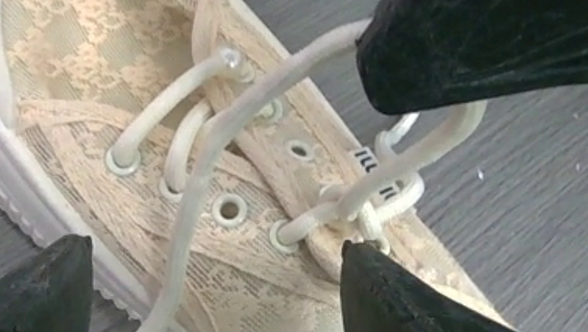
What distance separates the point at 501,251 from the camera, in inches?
10.5 inches
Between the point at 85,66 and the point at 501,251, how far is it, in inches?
6.7 inches
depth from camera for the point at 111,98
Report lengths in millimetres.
189 millimetres
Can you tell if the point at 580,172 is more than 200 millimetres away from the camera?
yes
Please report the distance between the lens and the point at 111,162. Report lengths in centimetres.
17.0 centimetres
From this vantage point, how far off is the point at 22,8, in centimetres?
17.3 centimetres
